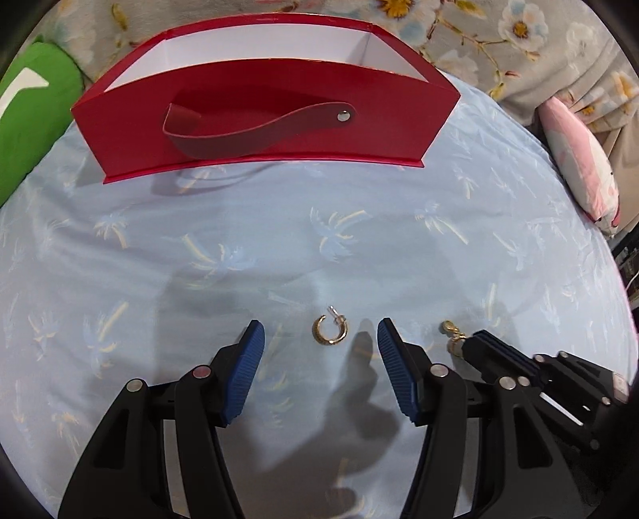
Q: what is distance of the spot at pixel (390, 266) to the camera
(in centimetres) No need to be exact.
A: Around 16 centimetres.
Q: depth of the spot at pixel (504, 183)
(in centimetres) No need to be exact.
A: Around 26 centimetres.
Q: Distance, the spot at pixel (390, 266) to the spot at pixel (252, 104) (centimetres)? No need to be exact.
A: Around 15 centimetres.
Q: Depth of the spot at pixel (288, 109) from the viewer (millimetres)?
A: Around 154 millimetres.
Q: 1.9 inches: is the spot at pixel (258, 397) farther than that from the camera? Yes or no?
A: Yes.
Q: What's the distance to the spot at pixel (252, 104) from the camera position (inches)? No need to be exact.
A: Around 6 inches.
